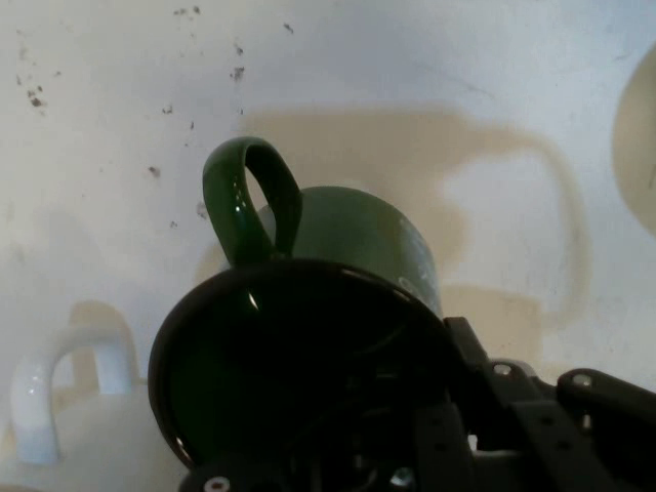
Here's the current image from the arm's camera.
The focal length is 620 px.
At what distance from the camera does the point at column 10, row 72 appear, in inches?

around 11.1in

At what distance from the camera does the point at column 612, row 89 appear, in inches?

around 9.6in

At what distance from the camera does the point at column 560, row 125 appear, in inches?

around 9.8in

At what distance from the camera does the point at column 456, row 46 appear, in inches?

around 9.8in

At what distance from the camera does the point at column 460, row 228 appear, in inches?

around 10.4in

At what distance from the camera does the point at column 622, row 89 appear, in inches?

around 9.5in

